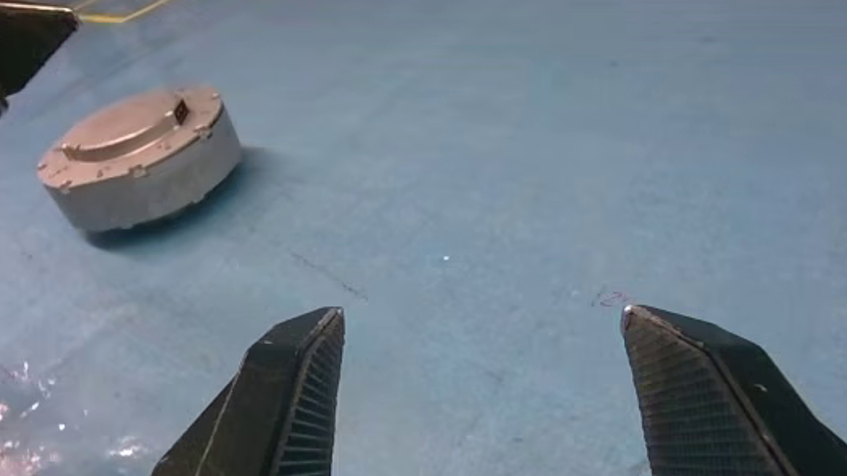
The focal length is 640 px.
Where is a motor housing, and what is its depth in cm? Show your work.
Location: (141, 160)
Edges: (52, 197), (231, 120)
Apparent size = √((231 - 52)² + (197 - 120)²) = 195 px
Actual size ≈ 9.2 cm
Distance = focal length × actual size / apparent size = 640 × 9.2 / 195 = 30.2 cm
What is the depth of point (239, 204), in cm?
32.2
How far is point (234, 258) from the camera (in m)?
0.285
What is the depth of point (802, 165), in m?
0.255
